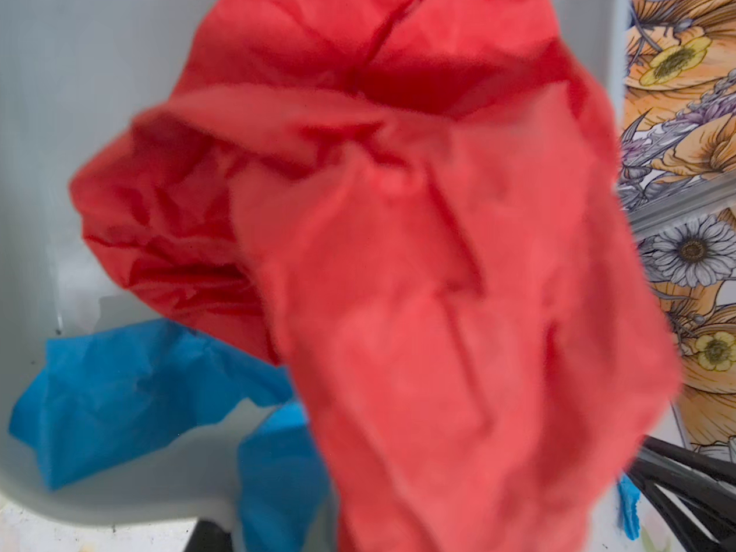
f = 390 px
the dustpan at (12, 108) depth estimate = 0.08 meters
nearer to lens (pixel (367, 29) / pixel (723, 160)) = pixel (367, 29)
pixel (660, 274) camera depth = 0.89 meters
depth at pixel (729, 128) = 0.69 meters
pixel (689, 142) depth beyond pixel (227, 547) = 0.64 meters
depth at pixel (683, 280) = 0.86 meters
the dustpan at (12, 108) distance from pixel (367, 29) = 0.08 meters
